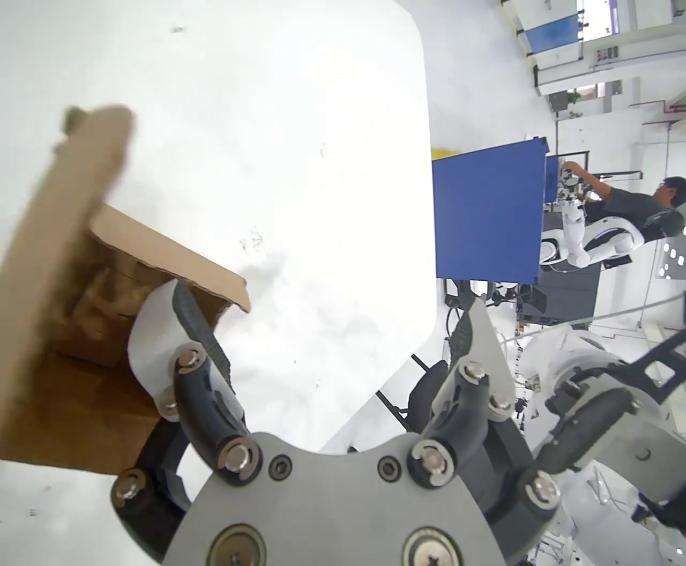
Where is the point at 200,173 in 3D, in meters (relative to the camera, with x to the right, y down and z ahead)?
(-0.108, -0.093, 0.202)

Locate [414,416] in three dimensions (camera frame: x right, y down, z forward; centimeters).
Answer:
(39.3, 62.4, 124.6)

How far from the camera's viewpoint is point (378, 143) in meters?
0.362

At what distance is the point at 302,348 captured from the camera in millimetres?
297

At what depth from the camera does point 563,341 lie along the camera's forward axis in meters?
0.265

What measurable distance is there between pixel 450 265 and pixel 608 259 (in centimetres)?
140.9

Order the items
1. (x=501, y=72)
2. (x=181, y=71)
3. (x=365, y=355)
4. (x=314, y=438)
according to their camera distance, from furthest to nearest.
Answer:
(x=501, y=72) → (x=365, y=355) → (x=314, y=438) → (x=181, y=71)

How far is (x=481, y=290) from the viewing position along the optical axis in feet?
7.216

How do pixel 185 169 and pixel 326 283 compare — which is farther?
pixel 326 283

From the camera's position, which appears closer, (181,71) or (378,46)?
(181,71)

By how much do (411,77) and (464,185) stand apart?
3.068 feet

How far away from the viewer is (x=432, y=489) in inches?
2.12

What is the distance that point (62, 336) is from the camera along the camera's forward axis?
0.482 ft

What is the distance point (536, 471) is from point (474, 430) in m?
0.017

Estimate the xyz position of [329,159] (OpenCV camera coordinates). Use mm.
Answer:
(-5, -153, 301)

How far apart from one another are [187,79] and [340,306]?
0.877 ft

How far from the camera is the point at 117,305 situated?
16.5 centimetres

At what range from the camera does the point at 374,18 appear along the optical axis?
32.7cm

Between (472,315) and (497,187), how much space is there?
1.288 meters

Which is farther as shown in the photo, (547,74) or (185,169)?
(547,74)

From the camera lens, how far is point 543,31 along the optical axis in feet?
11.530

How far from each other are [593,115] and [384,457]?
7.372 meters

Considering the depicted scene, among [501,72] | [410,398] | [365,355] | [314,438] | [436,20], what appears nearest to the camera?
[314,438]
